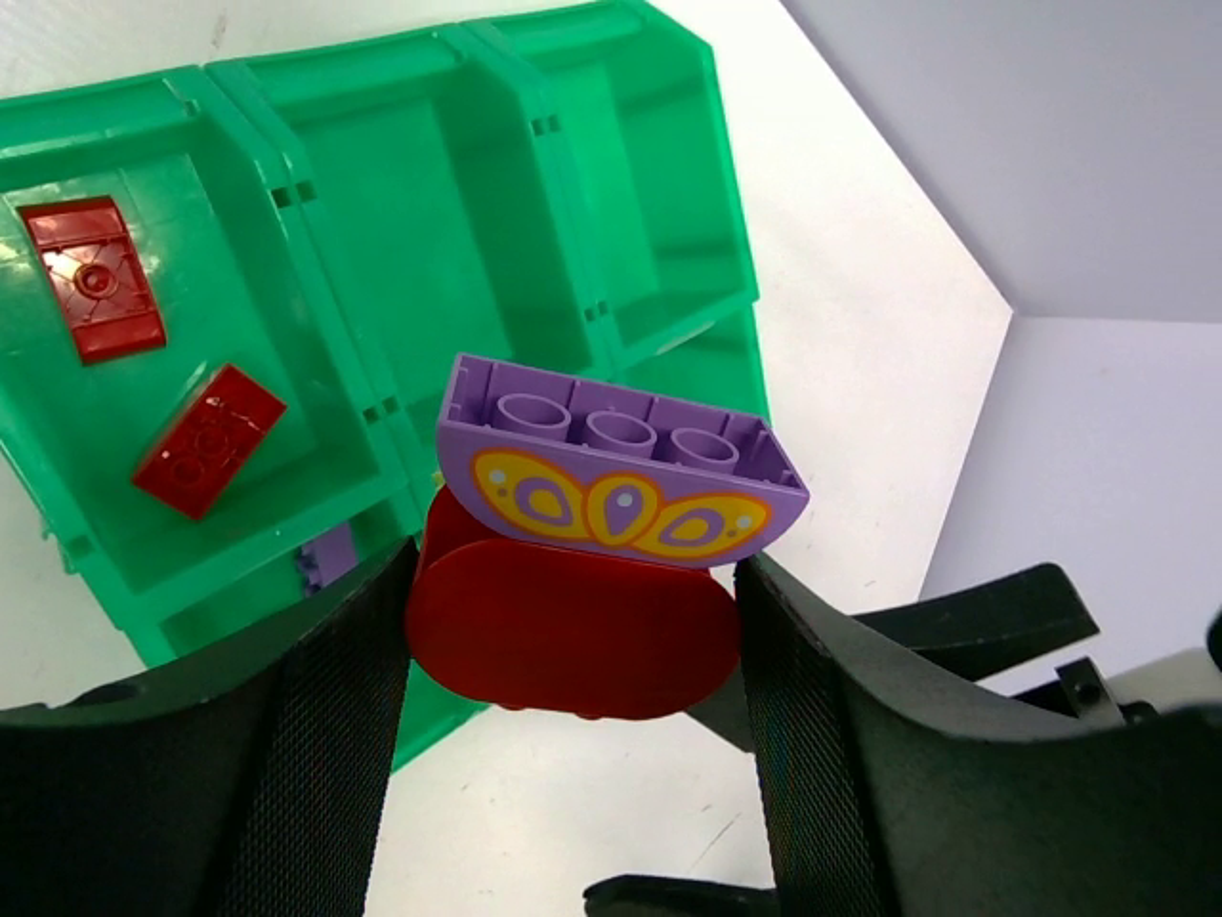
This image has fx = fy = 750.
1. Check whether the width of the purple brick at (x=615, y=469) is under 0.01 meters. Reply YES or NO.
NO
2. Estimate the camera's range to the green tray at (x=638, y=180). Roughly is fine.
46 centimeters
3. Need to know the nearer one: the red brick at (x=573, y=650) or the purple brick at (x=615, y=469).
the purple brick
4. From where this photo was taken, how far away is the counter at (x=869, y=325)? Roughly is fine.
68 centimeters
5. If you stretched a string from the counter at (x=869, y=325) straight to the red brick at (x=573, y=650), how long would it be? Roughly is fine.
62 centimeters
